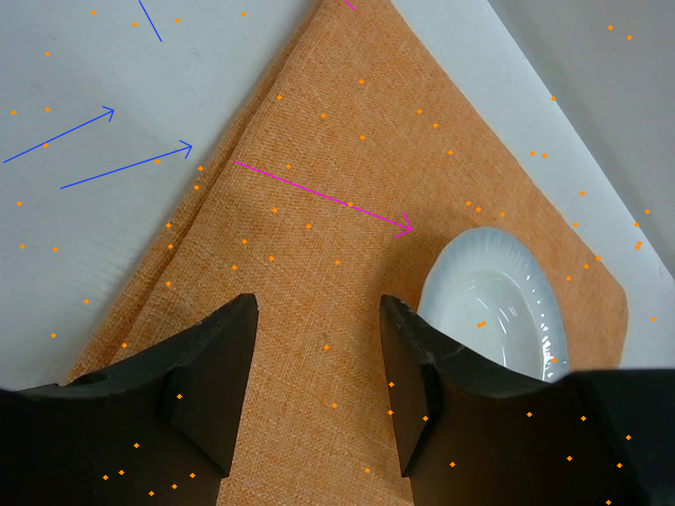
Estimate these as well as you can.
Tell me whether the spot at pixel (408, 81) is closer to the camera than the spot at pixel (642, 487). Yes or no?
no
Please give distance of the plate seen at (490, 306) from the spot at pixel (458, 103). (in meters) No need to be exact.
roughly 0.16m
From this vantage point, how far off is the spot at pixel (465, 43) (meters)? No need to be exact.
roughly 0.37m
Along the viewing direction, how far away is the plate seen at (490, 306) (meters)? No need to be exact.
roughly 0.31m
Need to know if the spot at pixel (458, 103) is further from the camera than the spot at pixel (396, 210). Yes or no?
yes
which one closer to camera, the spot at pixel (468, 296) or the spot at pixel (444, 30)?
the spot at pixel (468, 296)
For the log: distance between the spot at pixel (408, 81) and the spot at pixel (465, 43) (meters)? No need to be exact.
roughly 0.13m
